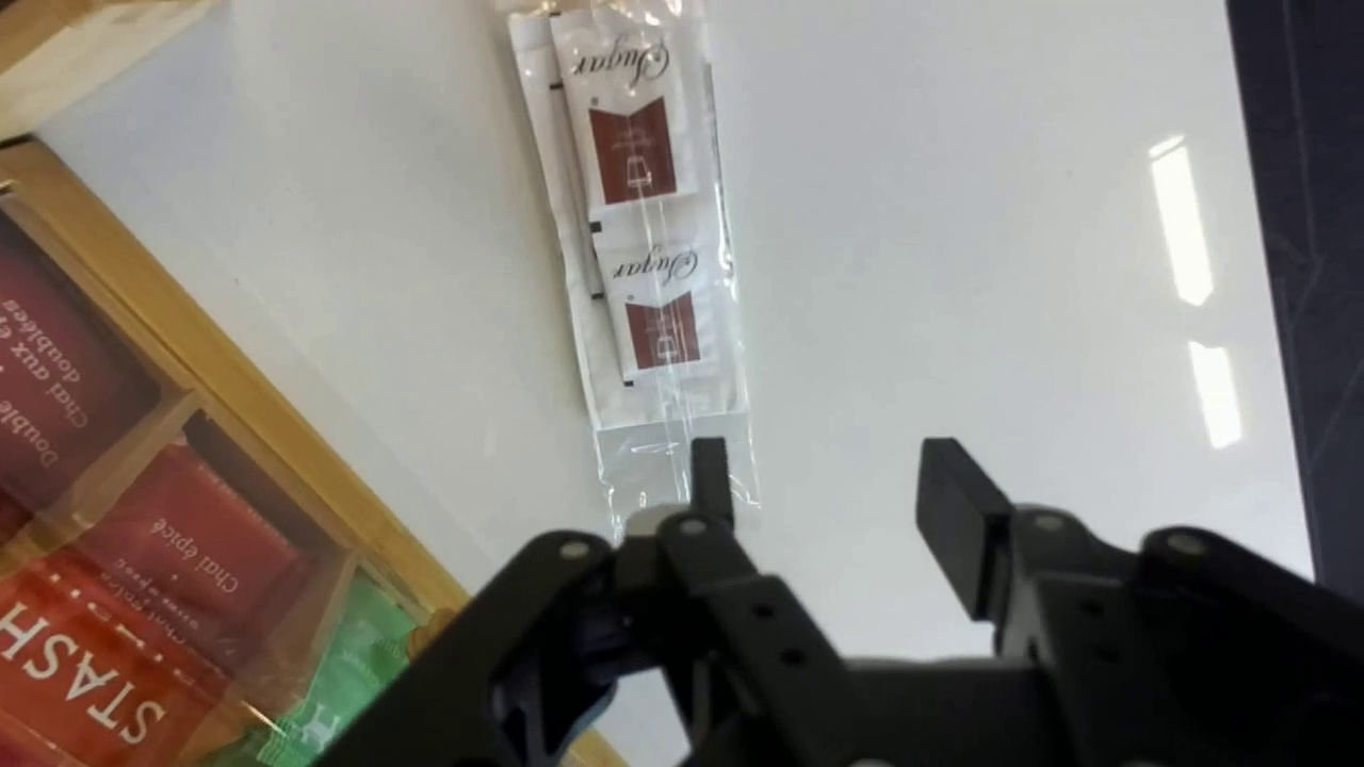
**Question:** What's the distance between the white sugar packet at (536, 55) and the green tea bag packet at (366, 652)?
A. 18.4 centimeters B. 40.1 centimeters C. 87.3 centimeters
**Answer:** A.

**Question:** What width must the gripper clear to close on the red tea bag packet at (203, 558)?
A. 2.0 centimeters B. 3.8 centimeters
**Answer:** B.

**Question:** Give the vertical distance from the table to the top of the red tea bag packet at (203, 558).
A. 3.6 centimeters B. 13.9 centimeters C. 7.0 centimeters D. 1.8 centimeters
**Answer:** C.

